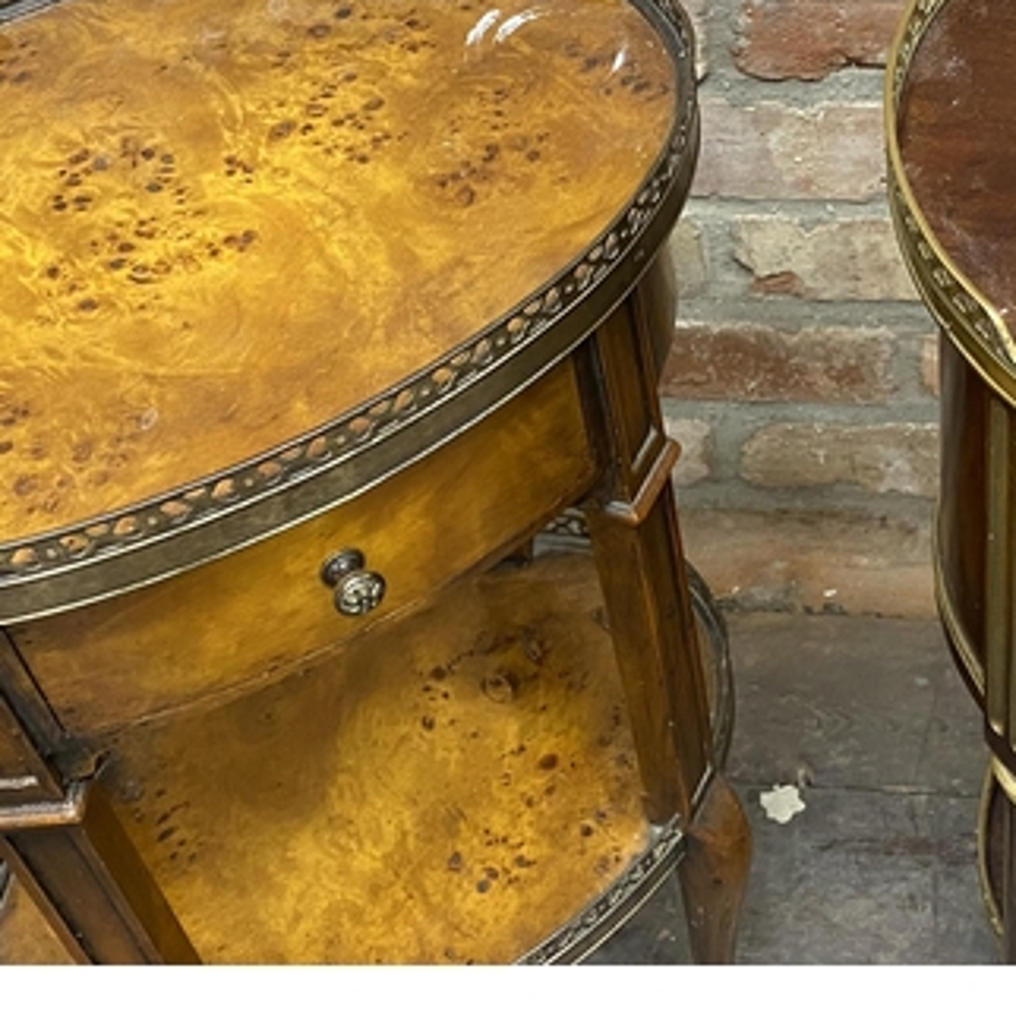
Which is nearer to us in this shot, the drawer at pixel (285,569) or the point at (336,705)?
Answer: the drawer at pixel (285,569)
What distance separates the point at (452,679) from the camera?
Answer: 1.383m
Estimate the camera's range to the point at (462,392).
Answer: 0.974m
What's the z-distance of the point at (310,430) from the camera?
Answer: 0.949m
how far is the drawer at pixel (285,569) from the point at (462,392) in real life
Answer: 0.090m
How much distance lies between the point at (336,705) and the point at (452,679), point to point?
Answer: 0.061m
